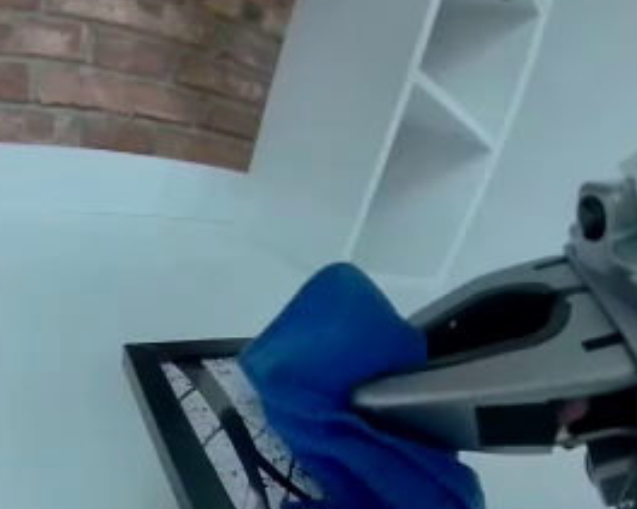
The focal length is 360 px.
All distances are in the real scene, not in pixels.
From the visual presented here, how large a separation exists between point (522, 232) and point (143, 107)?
769 millimetres

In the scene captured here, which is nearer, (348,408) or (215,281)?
(348,408)

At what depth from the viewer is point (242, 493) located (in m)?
0.12

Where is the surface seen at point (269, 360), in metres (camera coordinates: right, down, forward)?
(-0.021, 0.046, 0.154)

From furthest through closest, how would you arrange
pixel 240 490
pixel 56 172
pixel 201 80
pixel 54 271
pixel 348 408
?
pixel 201 80 > pixel 56 172 > pixel 54 271 > pixel 348 408 > pixel 240 490

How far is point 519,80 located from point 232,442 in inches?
25.81

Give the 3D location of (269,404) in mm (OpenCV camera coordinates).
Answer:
(-20, 64, 147)

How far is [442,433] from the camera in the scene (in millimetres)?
120

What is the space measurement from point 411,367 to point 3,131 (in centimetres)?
53.4

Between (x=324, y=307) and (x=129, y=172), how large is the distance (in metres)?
0.40

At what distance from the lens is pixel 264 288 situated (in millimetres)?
361

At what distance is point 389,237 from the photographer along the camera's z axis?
0.69m

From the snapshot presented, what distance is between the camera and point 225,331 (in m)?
0.25

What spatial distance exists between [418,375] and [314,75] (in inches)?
17.72

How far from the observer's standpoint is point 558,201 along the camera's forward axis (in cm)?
74.7

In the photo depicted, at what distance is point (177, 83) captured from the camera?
1.716ft

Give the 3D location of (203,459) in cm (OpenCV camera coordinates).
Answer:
(-4.4, 8.1, 12.3)

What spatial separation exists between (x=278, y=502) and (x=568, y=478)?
300 millimetres

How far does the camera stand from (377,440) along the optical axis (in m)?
0.13

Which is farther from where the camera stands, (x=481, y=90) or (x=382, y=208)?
(x=382, y=208)

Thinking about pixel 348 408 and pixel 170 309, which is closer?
pixel 348 408

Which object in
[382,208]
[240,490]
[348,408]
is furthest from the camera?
[382,208]

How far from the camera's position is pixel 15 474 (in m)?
0.09
